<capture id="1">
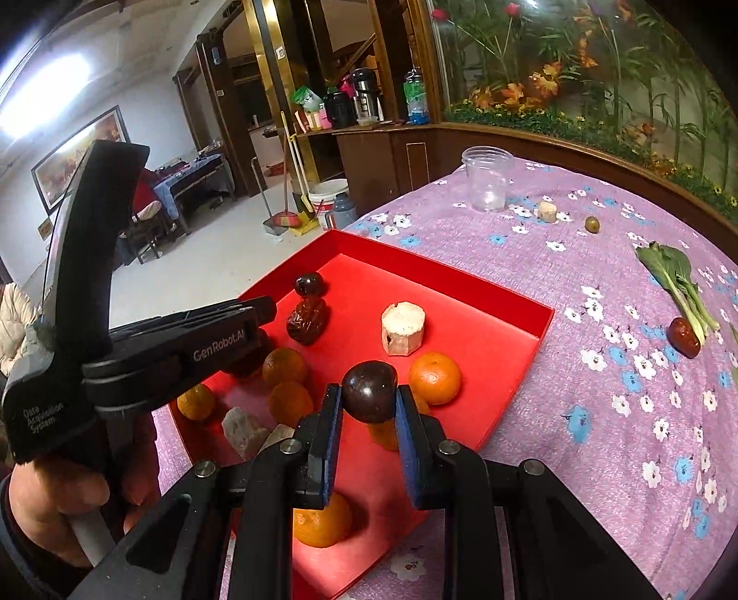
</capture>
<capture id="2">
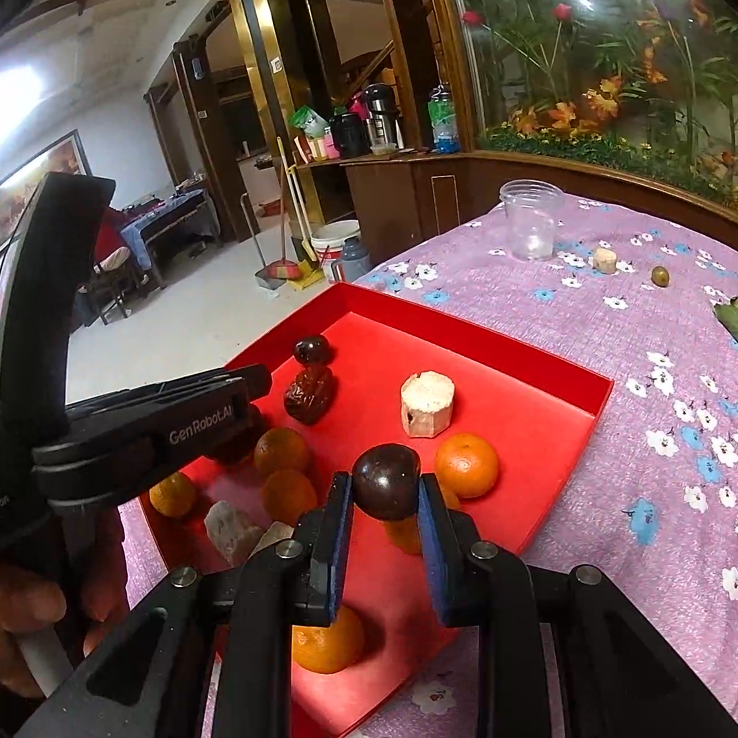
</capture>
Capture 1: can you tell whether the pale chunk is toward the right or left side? right
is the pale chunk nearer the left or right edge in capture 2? right
